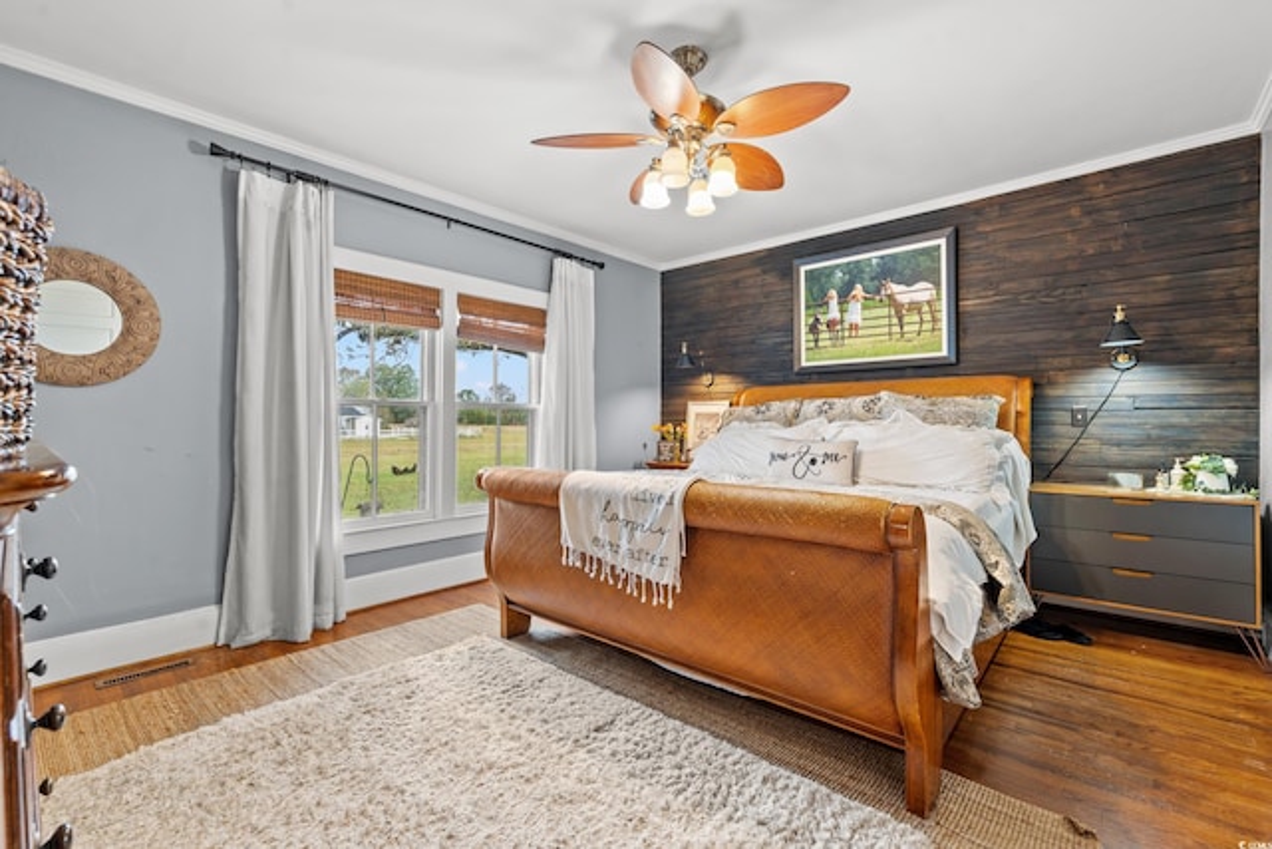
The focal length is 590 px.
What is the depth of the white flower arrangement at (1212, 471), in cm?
280.9
